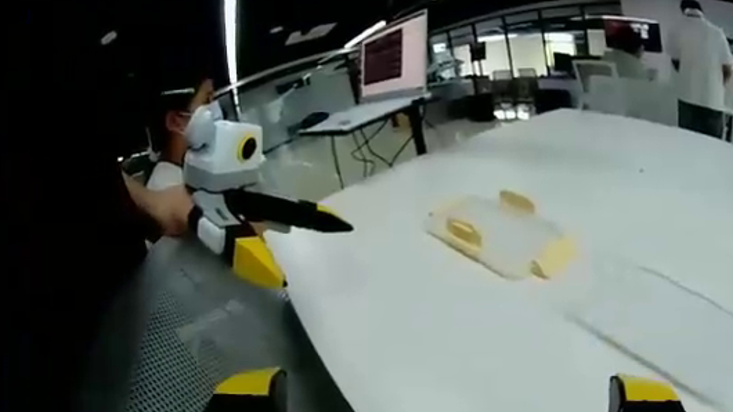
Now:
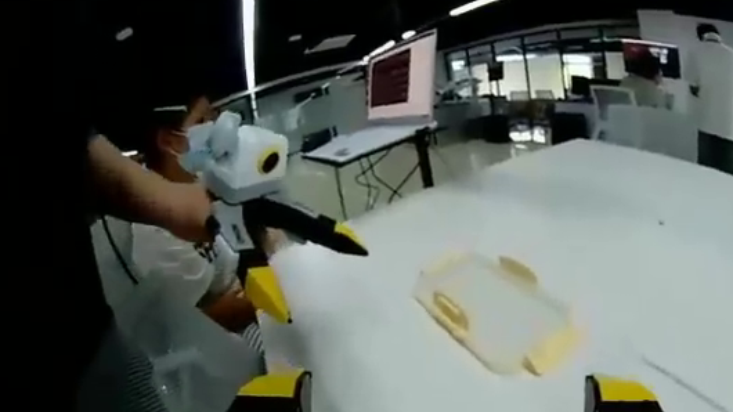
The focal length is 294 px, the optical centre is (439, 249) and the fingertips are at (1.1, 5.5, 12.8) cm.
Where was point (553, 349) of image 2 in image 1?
[557, 259]
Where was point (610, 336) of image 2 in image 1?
[606, 250]
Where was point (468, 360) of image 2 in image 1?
[480, 271]
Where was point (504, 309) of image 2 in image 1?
[509, 232]
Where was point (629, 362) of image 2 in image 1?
[628, 271]
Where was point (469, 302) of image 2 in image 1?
[477, 229]
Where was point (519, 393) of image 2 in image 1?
[530, 293]
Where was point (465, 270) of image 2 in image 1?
[471, 207]
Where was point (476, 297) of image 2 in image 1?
[484, 223]
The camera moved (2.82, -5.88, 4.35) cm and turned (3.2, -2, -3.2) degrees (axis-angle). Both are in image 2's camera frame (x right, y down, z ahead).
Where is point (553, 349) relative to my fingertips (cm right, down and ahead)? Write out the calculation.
Same point in image 1: (557, 259)
Lens distortion: too large to triangulate
Depth ~ 24.7 cm
Right of the camera ~ 10.7 cm
Down from the camera ~ 9.3 cm
From the fingertips = (right, down, depth) - fingertips = (10.7, 9.3, 24.7) - (1.1, 5.5, 12.8) = (9.6, 3.8, 11.9) cm
Between the fingers? no
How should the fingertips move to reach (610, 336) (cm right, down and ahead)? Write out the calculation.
Same point in image 1: (606, 250)
Lens distortion: too large to triangulate
Depth ~ 24.4 cm
Right of the camera ~ 16.8 cm
Down from the camera ~ 8.6 cm
From the fingertips = (right, down, depth) - fingertips = (16.8, 8.6, 24.4) - (1.1, 5.5, 12.8) = (15.7, 3.1, 11.6) cm
Between the fingers? no
